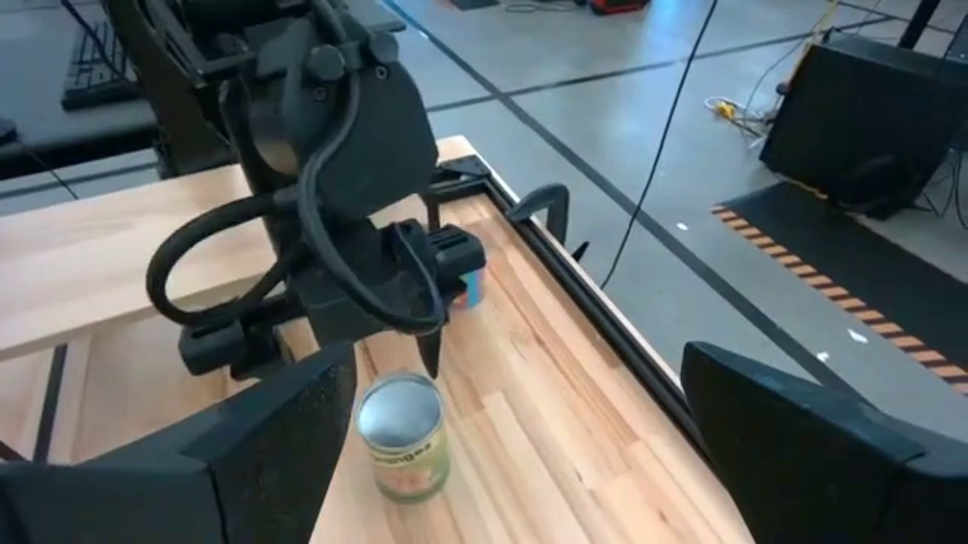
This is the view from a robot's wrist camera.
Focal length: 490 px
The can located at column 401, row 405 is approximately 5.7 cm in width.
